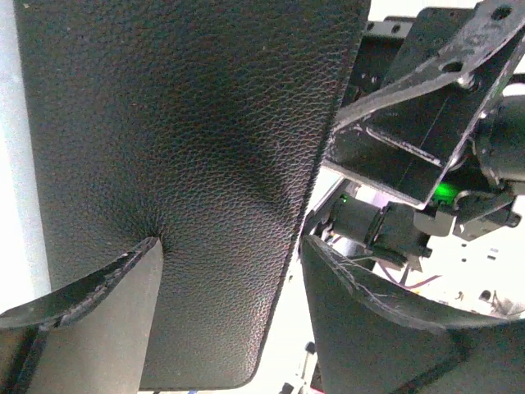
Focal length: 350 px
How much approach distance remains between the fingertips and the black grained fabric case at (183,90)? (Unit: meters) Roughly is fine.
0.02 meters
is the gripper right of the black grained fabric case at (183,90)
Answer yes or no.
Yes
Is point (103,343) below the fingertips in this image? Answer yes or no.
Yes
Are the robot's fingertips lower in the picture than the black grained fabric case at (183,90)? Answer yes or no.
Yes
